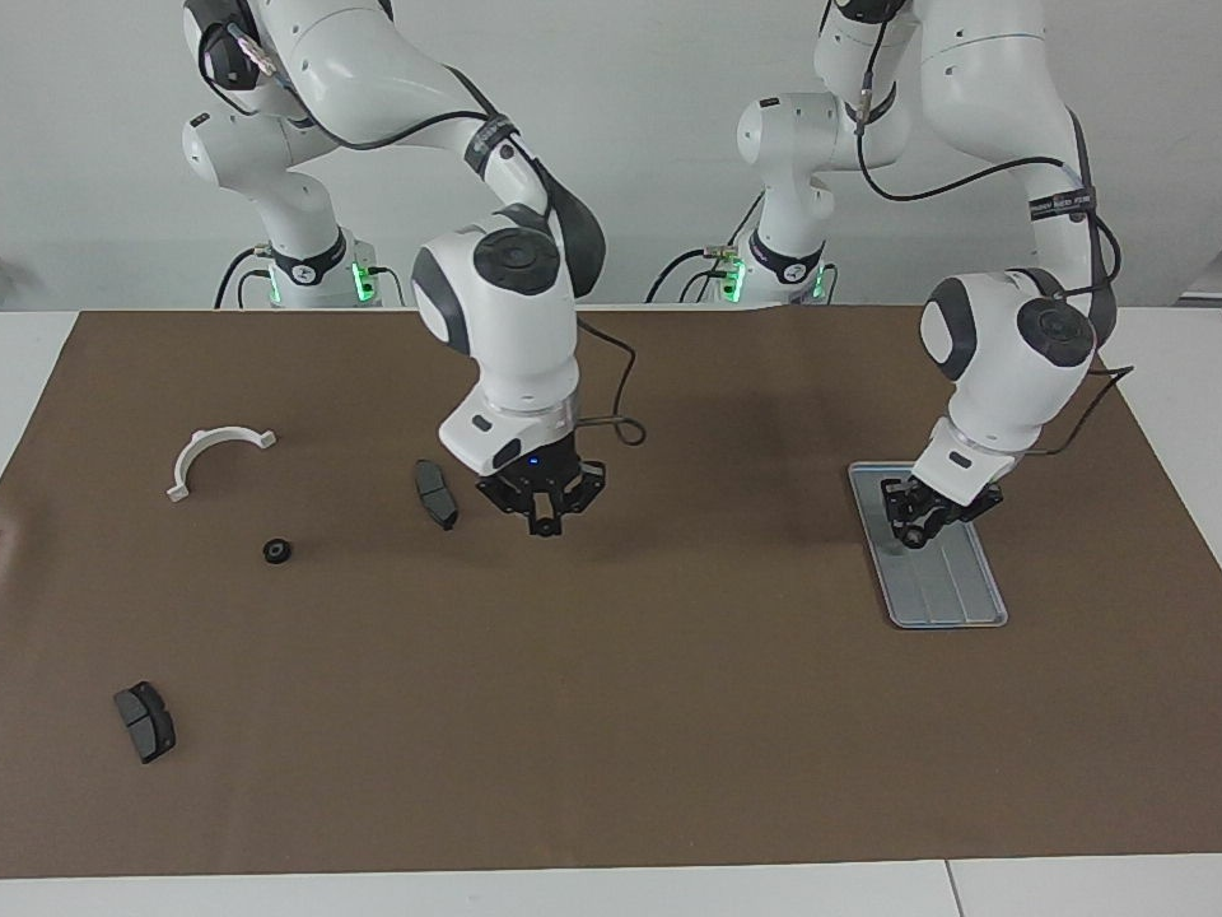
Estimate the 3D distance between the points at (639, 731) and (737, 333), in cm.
64.6
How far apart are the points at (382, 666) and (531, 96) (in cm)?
123.5
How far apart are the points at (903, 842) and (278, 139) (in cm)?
115.5
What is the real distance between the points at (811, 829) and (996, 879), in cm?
18.3
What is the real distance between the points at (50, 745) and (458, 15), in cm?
137.0
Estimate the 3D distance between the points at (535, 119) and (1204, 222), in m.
1.717
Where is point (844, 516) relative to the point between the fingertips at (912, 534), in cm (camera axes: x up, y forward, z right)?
1.9, 4.5, -6.8
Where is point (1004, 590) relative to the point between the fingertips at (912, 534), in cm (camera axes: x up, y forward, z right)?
-6.8, -1.0, 11.0
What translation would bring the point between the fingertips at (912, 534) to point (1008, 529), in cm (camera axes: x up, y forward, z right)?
0.2, 4.7, 14.8
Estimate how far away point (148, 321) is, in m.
1.209
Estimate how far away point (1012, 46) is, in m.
0.724
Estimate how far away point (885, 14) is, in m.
0.817
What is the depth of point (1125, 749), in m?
0.859
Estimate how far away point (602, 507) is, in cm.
102.8
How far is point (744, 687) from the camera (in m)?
0.889
